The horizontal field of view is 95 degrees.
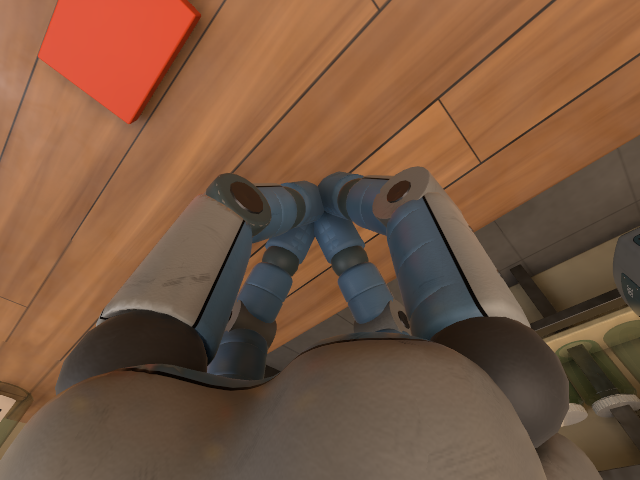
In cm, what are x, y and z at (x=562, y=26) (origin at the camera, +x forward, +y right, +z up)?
(26.9, 22.1, 19.5)

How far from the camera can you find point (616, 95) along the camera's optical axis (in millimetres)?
305

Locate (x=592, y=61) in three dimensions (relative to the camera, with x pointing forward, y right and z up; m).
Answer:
(0.286, 0.265, 0.173)

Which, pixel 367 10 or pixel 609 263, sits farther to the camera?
pixel 609 263

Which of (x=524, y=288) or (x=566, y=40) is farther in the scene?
(x=524, y=288)

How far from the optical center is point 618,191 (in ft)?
4.226

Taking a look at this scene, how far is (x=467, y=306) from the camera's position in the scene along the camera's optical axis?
54 mm

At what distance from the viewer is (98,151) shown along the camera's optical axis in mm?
340

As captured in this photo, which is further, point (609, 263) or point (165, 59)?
point (609, 263)

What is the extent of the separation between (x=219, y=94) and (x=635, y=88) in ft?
1.398

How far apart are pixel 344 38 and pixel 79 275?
510 millimetres

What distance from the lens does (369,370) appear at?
0.105 feet

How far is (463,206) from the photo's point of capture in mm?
390

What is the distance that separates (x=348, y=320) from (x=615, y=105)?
1687 mm

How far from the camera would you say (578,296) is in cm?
138.6

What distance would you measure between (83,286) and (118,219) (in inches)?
6.92

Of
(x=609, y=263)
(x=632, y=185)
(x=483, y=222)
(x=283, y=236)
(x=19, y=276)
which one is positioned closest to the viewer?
(x=283, y=236)

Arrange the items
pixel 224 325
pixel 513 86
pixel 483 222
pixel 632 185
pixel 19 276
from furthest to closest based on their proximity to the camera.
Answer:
1. pixel 632 185
2. pixel 19 276
3. pixel 483 222
4. pixel 513 86
5. pixel 224 325

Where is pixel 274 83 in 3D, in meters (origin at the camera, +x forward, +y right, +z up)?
(0.297, -0.046, 0.158)

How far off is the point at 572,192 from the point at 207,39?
5.186 ft

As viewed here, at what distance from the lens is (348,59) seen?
0.284 meters

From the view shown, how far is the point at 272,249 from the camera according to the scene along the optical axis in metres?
0.146

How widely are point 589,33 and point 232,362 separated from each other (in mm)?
402
